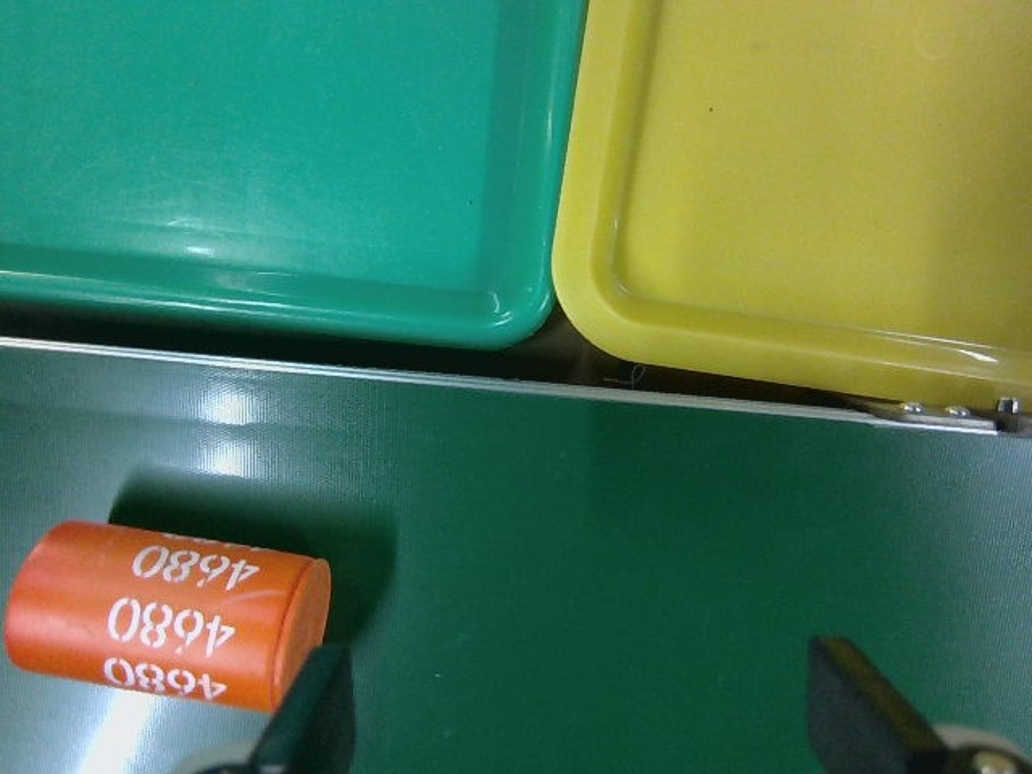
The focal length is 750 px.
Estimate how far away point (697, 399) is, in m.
0.238
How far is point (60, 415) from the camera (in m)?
0.238
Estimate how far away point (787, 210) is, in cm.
29.2
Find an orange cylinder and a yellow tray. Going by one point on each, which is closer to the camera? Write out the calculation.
Orange cylinder: pixel (131, 608), depth ≈ 20.8 cm
Yellow tray: pixel (797, 205), depth ≈ 29.2 cm
Depths: 20.8 < 29.2
Closer to the camera: orange cylinder
